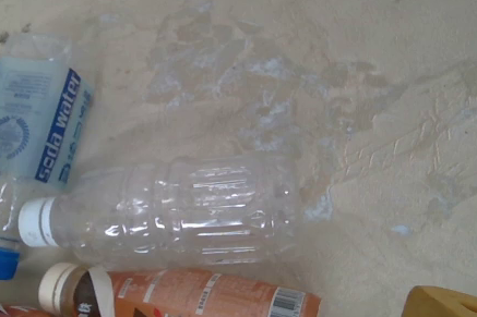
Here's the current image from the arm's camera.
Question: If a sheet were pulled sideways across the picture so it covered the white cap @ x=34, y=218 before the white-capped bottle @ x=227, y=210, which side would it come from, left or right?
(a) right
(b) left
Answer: (b)

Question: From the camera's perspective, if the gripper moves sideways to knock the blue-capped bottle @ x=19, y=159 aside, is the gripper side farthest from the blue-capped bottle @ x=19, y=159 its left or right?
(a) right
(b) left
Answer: (a)

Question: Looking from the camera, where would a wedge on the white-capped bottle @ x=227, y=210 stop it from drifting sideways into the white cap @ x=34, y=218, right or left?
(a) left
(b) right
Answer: (a)

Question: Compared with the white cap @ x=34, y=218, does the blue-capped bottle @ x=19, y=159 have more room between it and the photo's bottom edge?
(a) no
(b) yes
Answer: (b)

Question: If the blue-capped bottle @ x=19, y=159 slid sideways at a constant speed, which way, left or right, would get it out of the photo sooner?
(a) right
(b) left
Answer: (b)

